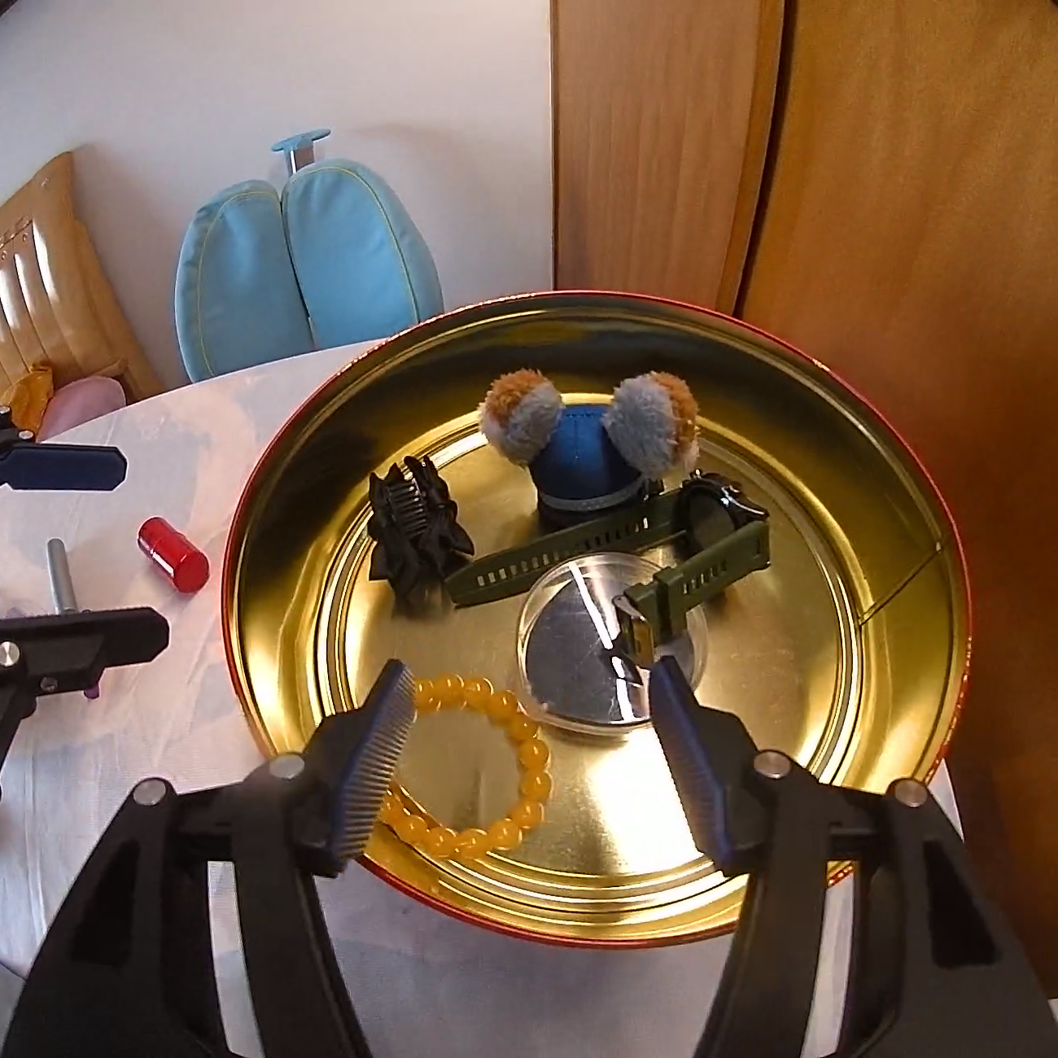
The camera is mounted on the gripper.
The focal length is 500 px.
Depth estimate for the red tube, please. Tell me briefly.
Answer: Estimated at 8.5 inches.
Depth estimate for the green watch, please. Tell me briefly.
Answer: Estimated at 8.5 inches.
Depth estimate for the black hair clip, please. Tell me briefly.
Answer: Estimated at 8.4 inches.
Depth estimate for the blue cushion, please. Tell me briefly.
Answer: Estimated at 24.2 inches.
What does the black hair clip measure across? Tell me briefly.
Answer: Approximately 1.6 inches.
